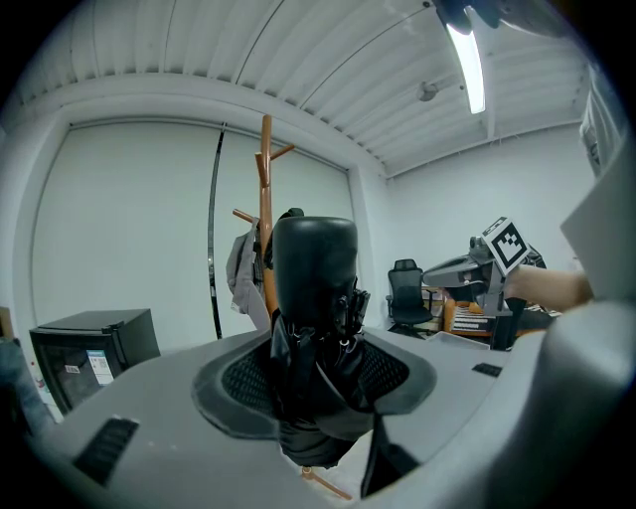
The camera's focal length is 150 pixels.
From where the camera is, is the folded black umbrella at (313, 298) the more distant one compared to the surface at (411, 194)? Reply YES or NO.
NO
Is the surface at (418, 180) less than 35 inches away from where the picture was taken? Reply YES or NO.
NO
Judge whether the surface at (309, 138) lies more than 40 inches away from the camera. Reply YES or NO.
YES
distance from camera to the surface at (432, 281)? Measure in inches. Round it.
The distance from the camera to the surface at (432, 281) is 9 inches.
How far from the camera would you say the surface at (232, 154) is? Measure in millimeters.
From the lens, the surface at (232, 154) is about 1040 millimeters away.
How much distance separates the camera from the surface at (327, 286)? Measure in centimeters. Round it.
From where the picture was taken, the surface at (327, 286) is about 9 centimeters away.
